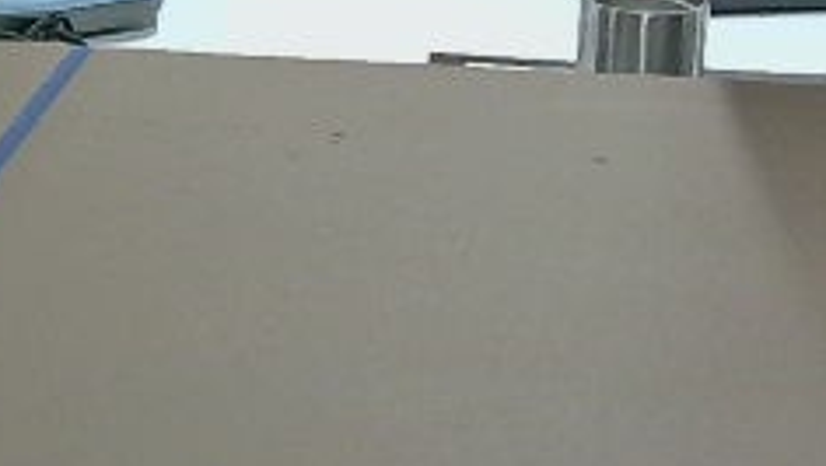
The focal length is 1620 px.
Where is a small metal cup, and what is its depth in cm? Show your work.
Pixel: (645, 22)
Edges: (579, 20), (705, 26)
Size in pixels = sqrt((705 - 579)**2 + (26 - 20)**2) = 126 px
True size ~ 5.5 cm
Distance = focal length * true size / size in pixels = 1620 * 5.5 / 126 = 70.7 cm
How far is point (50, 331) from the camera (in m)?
0.49
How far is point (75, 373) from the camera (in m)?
0.47
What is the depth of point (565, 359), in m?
0.48
